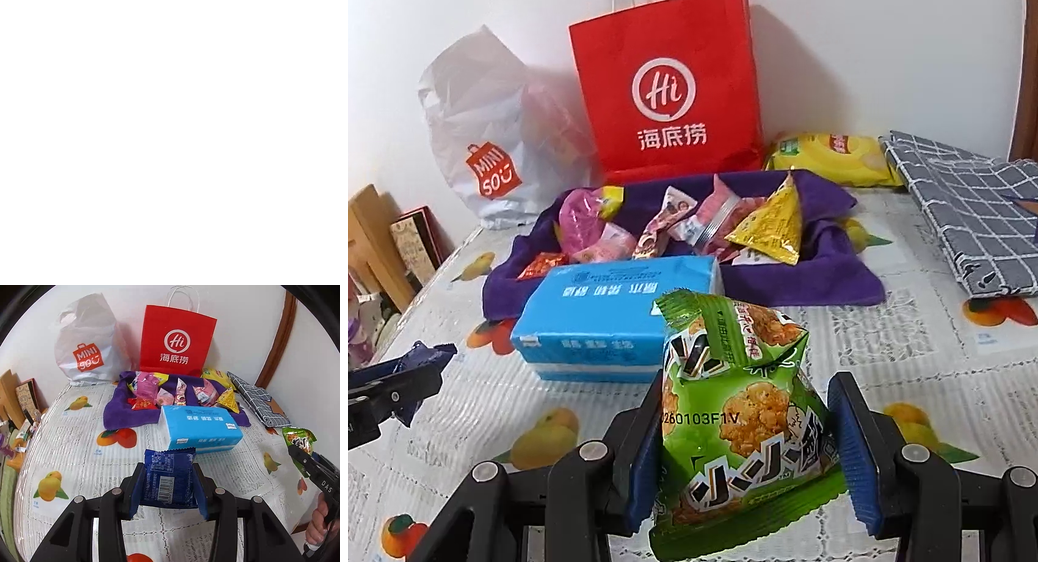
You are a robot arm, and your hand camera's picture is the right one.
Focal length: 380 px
(1) Tell me if the yellow chip bag at [826, 155] is beyond 1m from the camera. Yes or no?
Solution: no
(2) From the camera's point of view, how much farther is pixel [542, 292] than the green puffed snack bag at [740, 418]?
Solution: Roughly 0.207m farther from the camera.
(3) How far is pixel [724, 252] from where the picture was taken?
Solution: It's about 0.345m away.
(4) How far do you reckon the yellow chip bag at [826, 155] is from pixel [751, 364]?
Solution: Estimated: 0.446m.
(5) I'd like to know which is nearer the camera: pixel [804, 524] or pixel [490, 391].
Solution: Pixel [804, 524] is in front.
(6) Taking 0.067m as the threshold, is pixel [751, 364] beyond it from the camera? Yes or no?
Solution: yes
(7) Pixel [755, 561] is how far from the camera?
Solution: Somewhere near 0.156m.
